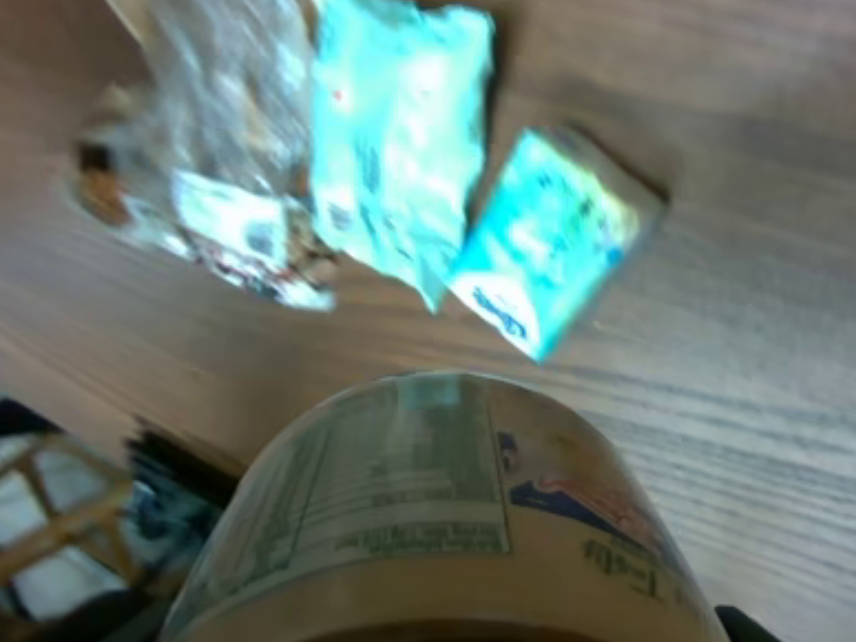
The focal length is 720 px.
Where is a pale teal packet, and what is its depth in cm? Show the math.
Position in the image: (569, 218)
Edges: (479, 313), (606, 157)
Apparent span = sqrt((606 - 479)^2 + (313 - 157)^2) = 201 px
Physical span: about 7.4 cm
Depth = focal length * physical span / apparent span = 720 * 7.4 / 201 = 26.5 cm
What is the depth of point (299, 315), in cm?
38.3
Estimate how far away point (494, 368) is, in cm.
32.7
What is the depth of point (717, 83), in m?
0.225
